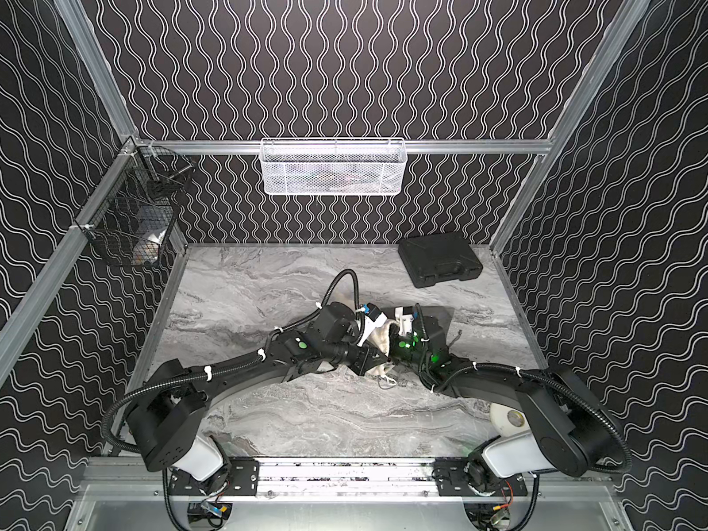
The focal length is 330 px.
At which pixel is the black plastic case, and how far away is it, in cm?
(428, 260), 110.7 cm
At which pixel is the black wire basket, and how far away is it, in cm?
(146, 178), 97.9 cm
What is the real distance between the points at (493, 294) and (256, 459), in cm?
87.3
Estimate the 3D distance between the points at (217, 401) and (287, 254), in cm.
78.3
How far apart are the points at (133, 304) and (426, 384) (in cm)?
83.3
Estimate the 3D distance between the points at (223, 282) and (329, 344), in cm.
59.3
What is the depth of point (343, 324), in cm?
62.8
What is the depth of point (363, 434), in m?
0.82
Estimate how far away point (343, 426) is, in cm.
83.9
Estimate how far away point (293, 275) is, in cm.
114.6
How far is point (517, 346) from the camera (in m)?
0.98
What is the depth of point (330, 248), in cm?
122.8
